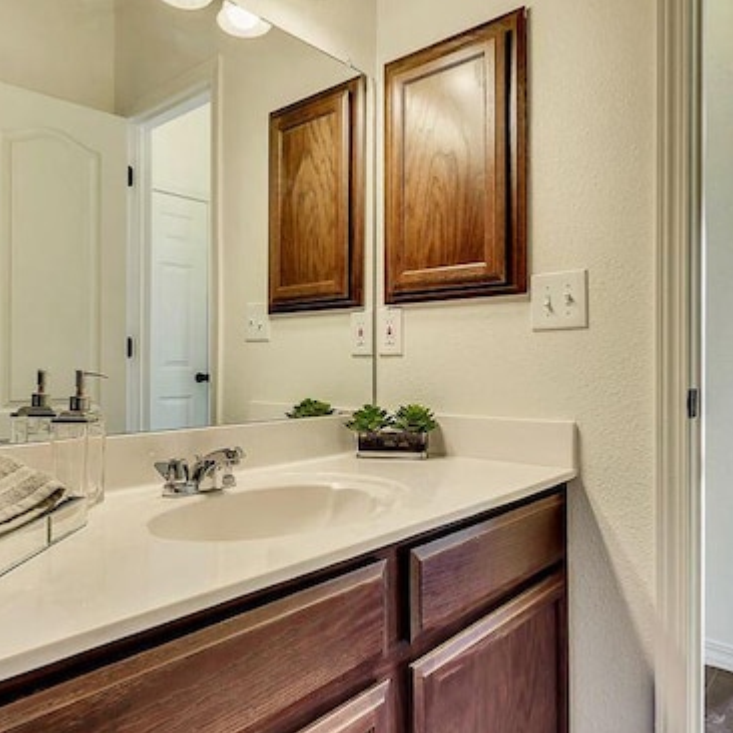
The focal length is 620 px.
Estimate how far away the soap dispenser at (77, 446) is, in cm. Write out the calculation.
Opposite edges: (77, 369), (77, 497)
Actual size ≈ 21.4 cm
Size in the image = 497 − 369 = 128 px
Depth = focal length × actual size / size in the image = 620 × 21.4 / 128 = 103.7 cm
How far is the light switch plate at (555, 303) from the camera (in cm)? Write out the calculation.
Opposite edges: (559, 271), (559, 330)
Actual size ≈ 12.7 cm
Size in the image = 330 − 271 = 59 px
Depth = focal length × actual size / size in the image = 620 × 12.7 / 59 = 133.5 cm
